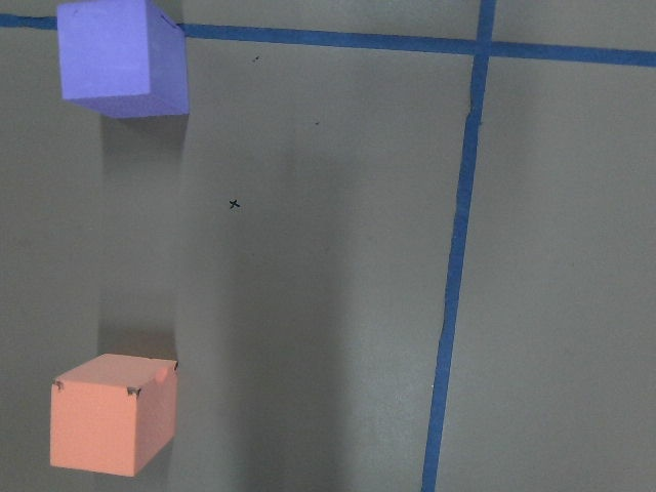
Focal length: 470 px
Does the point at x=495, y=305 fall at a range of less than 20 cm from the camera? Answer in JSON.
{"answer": false}

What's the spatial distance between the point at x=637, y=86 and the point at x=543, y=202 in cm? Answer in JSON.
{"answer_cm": 9.8}

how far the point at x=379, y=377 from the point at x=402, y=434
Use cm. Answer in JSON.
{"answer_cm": 4.5}

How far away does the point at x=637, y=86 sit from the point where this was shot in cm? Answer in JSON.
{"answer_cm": 32.0}

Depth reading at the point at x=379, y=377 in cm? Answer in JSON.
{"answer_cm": 35.0}

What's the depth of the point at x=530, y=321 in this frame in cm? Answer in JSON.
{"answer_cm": 33.6}

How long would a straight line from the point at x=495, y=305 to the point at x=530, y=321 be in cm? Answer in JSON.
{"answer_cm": 2.6}

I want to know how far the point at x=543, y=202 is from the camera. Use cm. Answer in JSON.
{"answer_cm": 33.1}

